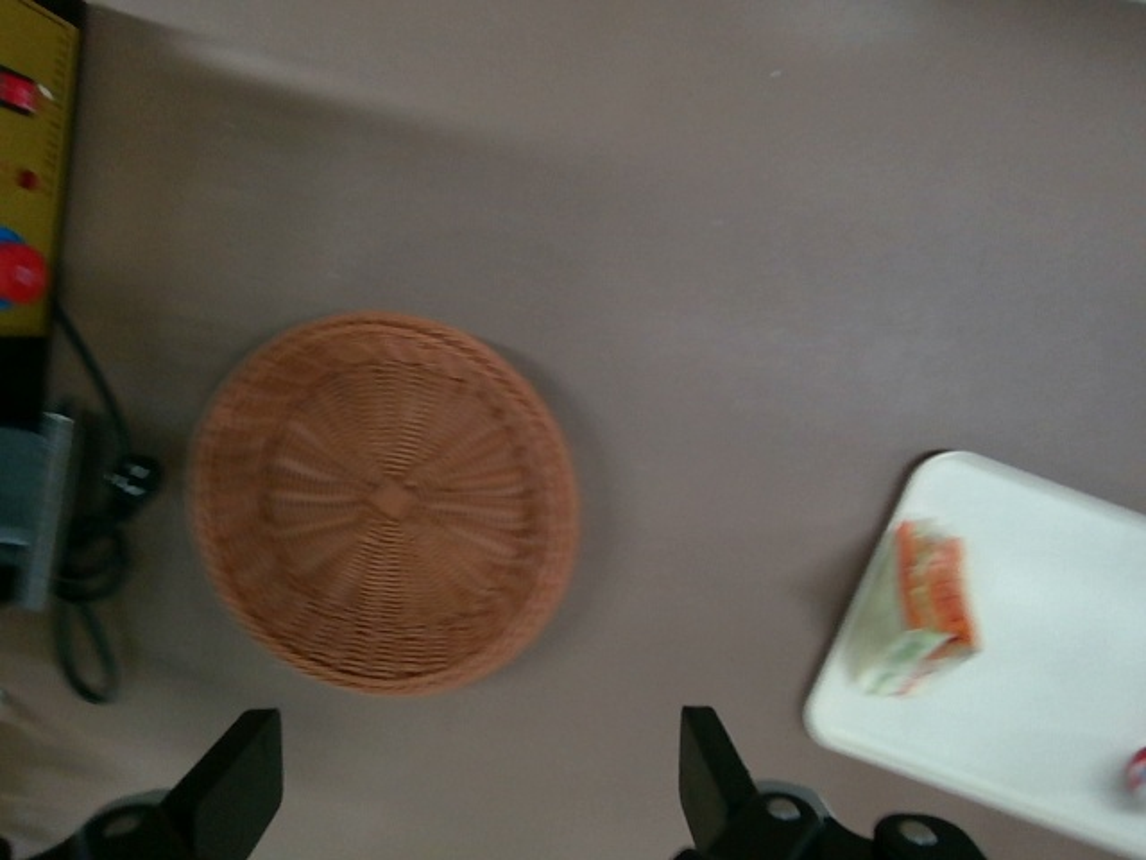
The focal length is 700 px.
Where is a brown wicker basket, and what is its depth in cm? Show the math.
Pixel: (384, 493)
Opposite edges: (193, 488), (575, 518)
Span in pixels = sqrt((575 - 193)^2 + (518 - 488)^2) = 383 px
Actual span: about 29.3 cm
Depth = focal length * actual span / span in pixels = 700 * 29.3 / 383 = 53.6 cm
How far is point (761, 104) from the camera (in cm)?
51.7
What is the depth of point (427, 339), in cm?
50.6
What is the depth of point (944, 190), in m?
0.518
